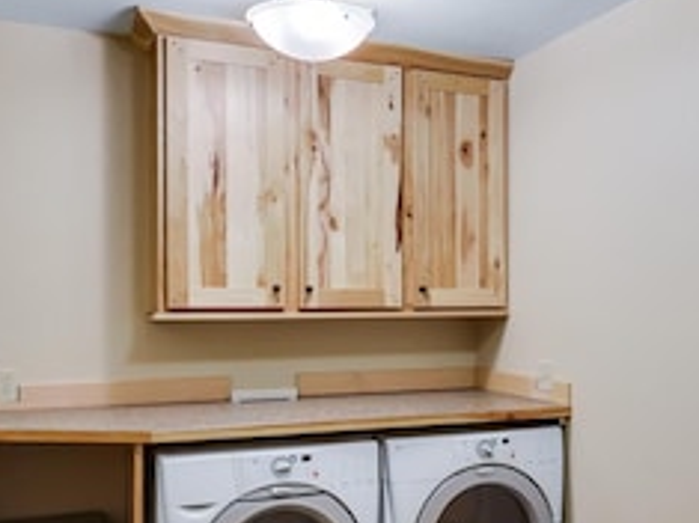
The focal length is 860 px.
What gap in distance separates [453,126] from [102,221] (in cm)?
133

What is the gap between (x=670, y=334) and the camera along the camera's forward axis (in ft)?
7.87

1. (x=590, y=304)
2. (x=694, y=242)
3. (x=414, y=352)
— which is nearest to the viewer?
(x=694, y=242)

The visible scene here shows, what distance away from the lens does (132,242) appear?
3.29 metres

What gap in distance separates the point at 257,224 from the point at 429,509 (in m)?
1.15

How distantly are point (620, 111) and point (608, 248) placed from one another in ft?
1.45

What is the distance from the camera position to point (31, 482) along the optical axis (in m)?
3.12

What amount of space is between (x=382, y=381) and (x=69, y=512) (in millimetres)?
1219

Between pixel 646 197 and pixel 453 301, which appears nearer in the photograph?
pixel 646 197

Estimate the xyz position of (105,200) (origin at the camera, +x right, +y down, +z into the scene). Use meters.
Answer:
(-0.84, -0.21, 3.26)

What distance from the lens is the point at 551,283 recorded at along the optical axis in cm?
307

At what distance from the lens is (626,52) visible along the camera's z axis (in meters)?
2.67

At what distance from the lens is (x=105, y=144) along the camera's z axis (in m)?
3.27

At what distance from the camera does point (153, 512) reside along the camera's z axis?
2.60 meters

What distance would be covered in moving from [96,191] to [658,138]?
6.44ft

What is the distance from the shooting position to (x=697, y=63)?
233 centimetres

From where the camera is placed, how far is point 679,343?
2.36 m

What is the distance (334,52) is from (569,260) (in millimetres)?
1112

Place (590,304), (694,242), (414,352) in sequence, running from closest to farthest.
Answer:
(694,242), (590,304), (414,352)

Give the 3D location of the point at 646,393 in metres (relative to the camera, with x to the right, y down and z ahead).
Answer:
(0.92, 0.41, 2.51)

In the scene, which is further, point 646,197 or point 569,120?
point 569,120

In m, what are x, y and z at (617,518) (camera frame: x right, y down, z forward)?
(0.87, 0.83, 2.64)
